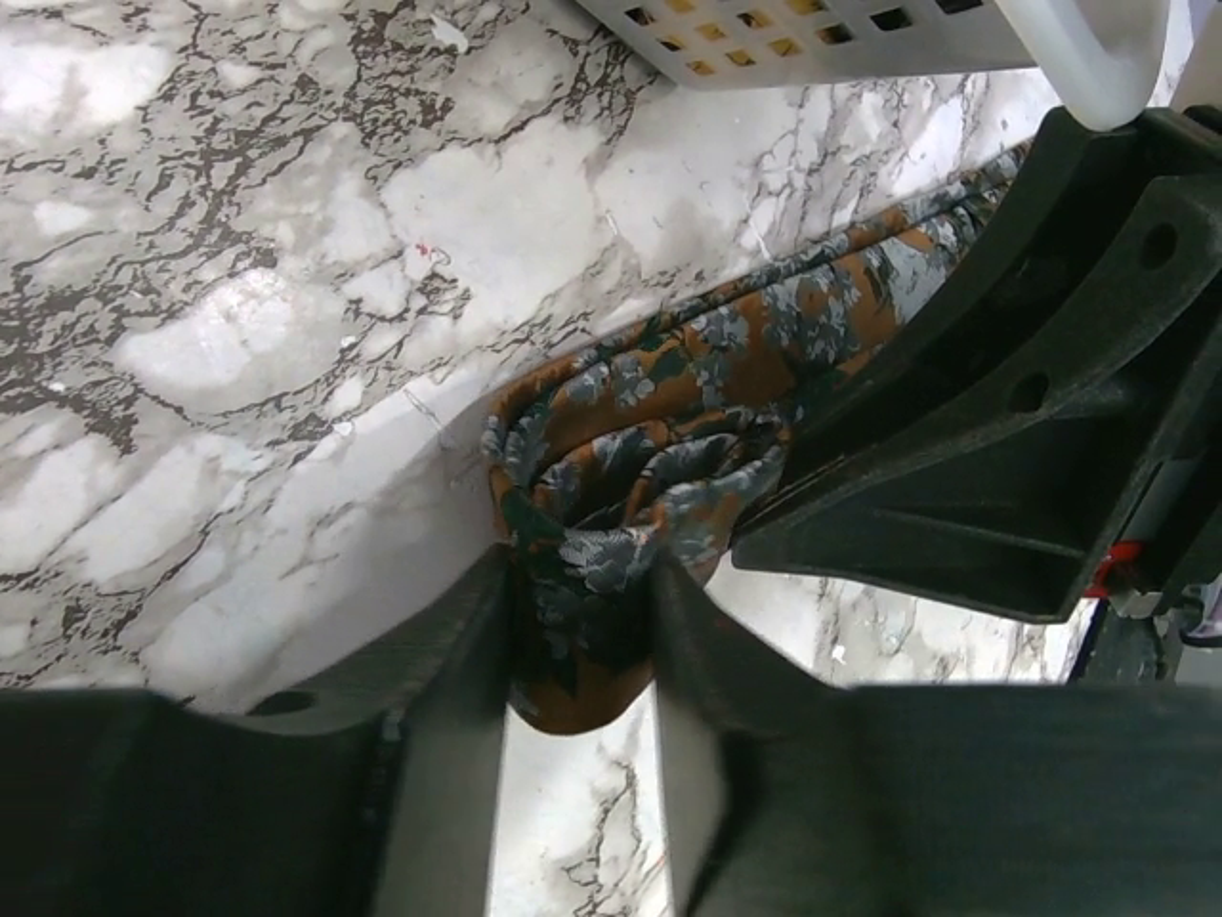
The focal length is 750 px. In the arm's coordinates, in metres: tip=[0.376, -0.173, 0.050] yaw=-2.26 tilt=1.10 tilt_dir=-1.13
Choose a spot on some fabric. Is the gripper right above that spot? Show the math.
Fabric: at (634, 447)
Going straight down, the gripper lands at: (583, 562)
Gap right in the picture ≈ 0.024 m
Gap up in the picture ≈ 0.025 m
Picture right, in the arm's axes = (cos(yaw), sin(yaw)) = (cos(-2.26), sin(-2.26)) = (-0.636, -0.772)
Picture up, in the arm's axes = (-sin(yaw), cos(yaw)) = (0.772, -0.636)
Move = gap right * picture right + gap up * picture up = 0.024 * (-0.636, -0.772) + 0.025 * (0.772, -0.636) = (0.004, -0.034) m
New position = tip + move = (0.376, -0.173) + (0.004, -0.034) = (0.380, -0.207) m
Length of the move = sqrt(0.004^2 + (-0.034)^2) = 0.034 m
Lined up (within 0.02 m)? 0.034 >= 0.02, so no
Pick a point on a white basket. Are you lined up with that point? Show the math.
White basket: at (707, 42)
Going straight down, the gripper lands at: (583, 562)
Gap right in the picture ≈ 0.033 m
Gap up in the picture ≈ 0.120 m
Picture right, in the arm's axes = (cos(yaw), sin(yaw)) = (cos(-2.26), sin(-2.26)) = (-0.636, -0.772)
Picture up, in the arm's axes = (-sin(yaw), cos(yaw)) = (0.772, -0.636)
Move = gap right * picture right + gap up * picture up = 0.033 * (-0.636, -0.772) + 0.120 * (0.772, -0.636) = (0.072, -0.102) m
New position = tip + move = (0.376, -0.173) + (0.072, -0.102) = (0.448, -0.275) m
Length of the move = sqrt(0.072^2 + (-0.102)^2) = 0.125 m
Lined up (within 0.02 m)? 0.125 >= 0.02, so no
